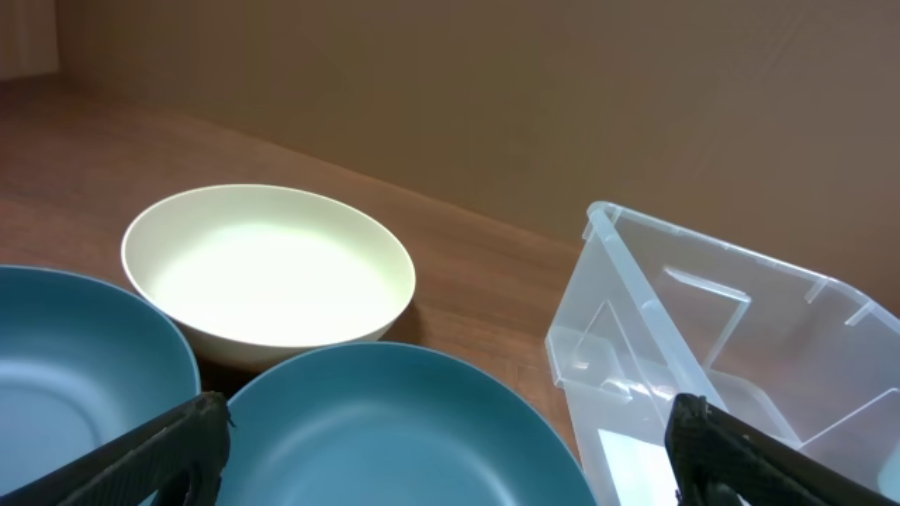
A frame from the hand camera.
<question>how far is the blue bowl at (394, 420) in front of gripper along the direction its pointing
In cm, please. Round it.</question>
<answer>14 cm.</answer>
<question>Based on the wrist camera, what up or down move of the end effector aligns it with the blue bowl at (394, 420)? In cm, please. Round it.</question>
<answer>15 cm down.</answer>
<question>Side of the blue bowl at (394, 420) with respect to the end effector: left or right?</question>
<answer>Left.</answer>
